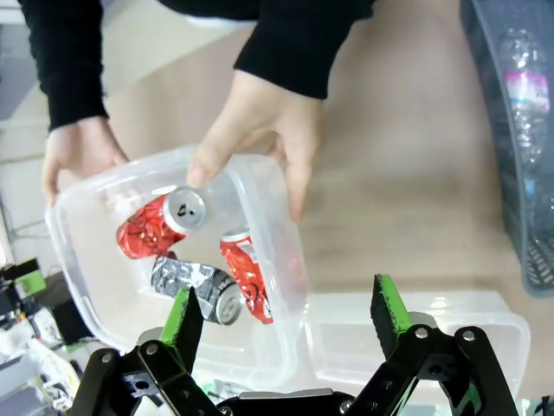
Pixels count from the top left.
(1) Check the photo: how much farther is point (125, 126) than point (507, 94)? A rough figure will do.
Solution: approx. 14 in
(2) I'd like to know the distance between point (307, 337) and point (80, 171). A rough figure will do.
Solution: approx. 16 in
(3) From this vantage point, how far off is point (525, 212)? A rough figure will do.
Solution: approx. 8 in
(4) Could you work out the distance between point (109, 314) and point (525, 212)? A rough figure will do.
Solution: approx. 20 in
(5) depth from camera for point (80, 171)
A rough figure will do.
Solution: approx. 13 in
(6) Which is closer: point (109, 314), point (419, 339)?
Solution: point (419, 339)
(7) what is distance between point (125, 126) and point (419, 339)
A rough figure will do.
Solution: approx. 23 in
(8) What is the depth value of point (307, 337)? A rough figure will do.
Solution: approx. 18 in
